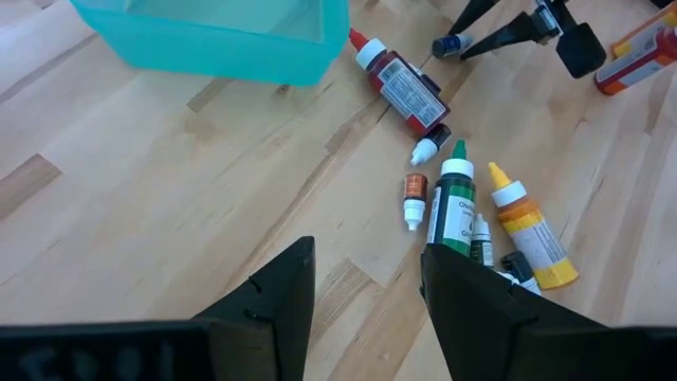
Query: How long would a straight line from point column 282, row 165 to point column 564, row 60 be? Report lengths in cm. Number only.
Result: 25.7
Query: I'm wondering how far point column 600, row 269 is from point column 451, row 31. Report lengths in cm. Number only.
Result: 28.4
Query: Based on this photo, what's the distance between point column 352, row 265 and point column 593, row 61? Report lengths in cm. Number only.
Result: 26.0
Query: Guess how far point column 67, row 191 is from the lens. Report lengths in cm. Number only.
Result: 24.0
